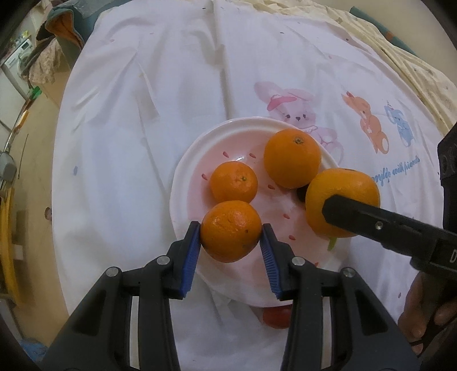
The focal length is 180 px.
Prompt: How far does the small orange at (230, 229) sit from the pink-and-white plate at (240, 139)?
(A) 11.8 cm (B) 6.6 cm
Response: A

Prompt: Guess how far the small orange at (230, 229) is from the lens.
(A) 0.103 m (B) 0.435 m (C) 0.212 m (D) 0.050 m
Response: A

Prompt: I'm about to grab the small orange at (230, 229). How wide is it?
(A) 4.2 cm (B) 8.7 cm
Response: A

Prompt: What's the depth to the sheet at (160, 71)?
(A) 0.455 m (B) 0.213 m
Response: B

